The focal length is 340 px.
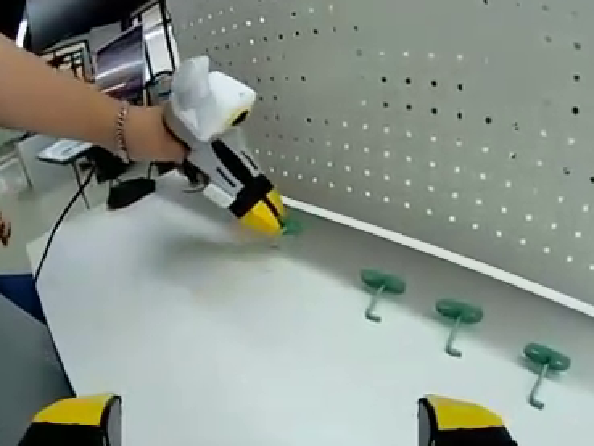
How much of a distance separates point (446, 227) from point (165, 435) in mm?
317

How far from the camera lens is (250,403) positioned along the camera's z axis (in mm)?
220

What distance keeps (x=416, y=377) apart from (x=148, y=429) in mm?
202

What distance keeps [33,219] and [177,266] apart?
3.055 m

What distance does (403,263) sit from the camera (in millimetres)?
348

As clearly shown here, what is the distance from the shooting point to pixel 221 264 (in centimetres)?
37.8

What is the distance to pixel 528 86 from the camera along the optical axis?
21.2cm

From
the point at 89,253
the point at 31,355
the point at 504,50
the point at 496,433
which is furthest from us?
the point at 89,253

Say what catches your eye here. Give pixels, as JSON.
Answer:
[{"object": "black cable", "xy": [68, 206]}]

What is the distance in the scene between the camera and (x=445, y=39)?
0.795 feet

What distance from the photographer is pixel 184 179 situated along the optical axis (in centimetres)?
64.3

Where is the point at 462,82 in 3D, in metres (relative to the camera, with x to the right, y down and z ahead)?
(0.145, -0.121, 0.252)

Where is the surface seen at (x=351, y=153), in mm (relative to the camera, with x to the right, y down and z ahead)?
(62, -77, 373)

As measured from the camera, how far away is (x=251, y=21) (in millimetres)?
371

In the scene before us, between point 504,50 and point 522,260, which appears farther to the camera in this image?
point 522,260

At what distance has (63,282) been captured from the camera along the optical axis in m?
0.374

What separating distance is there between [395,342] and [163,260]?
28.8cm

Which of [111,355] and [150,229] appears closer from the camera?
[111,355]
